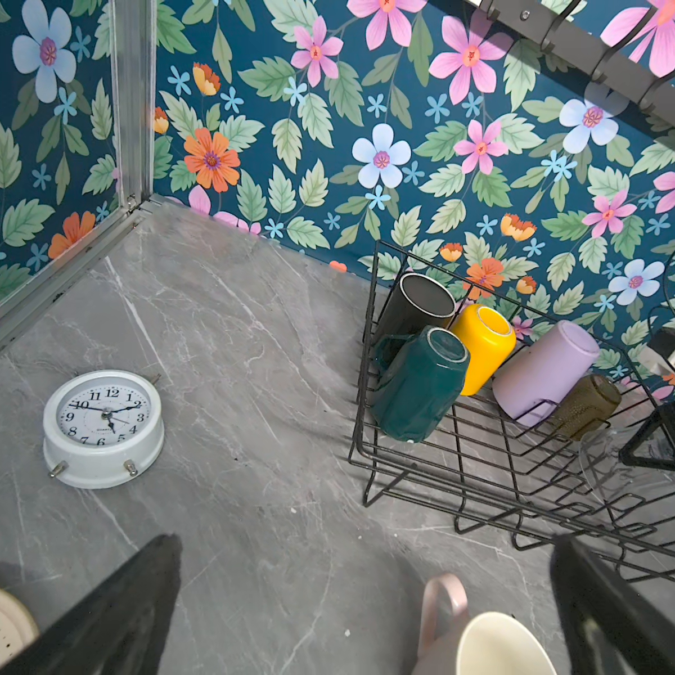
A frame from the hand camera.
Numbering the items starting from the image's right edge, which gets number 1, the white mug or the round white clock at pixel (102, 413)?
The white mug
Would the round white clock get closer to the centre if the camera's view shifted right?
No
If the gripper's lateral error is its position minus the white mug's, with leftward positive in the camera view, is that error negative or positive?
Positive
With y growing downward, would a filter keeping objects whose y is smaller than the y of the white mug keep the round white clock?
Yes
